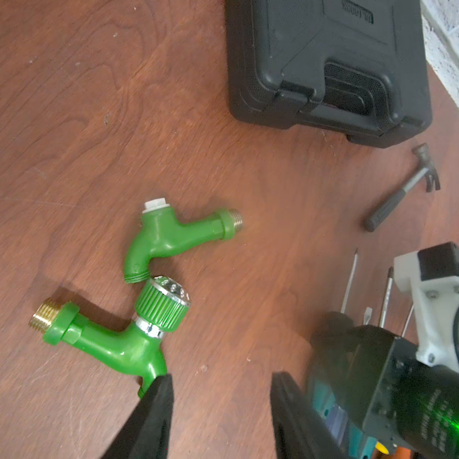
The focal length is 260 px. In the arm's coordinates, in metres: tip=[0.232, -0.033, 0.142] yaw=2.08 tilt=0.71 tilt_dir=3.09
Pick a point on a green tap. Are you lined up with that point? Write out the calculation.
Green tap: at (121, 341)
Where the gripper would land if lowered straight down: (168, 321)
Gap right in the picture ≈ -0.031 m
Gap up in the picture ≈ -0.012 m
Picture right, in the arm's axes = (cos(yaw), sin(yaw)) = (cos(2.08), sin(2.08)) = (-0.487, 0.873)
Picture up, in the arm's axes = (-sin(yaw), cos(yaw)) = (-0.873, -0.487)
Move = gap right · picture right + gap up · picture up = -0.031 · (-0.487, 0.873) + (-0.012) · (-0.873, -0.487) = (0.026, -0.021) m
Target = tip + move = (0.232, -0.033) + (0.026, -0.021) = (0.258, -0.054) m
Length of the move = √(0.026² + (-0.021)²) = 0.033 m
Lined up (within 0.02 m)? 0.033 ≥ 0.02, so no
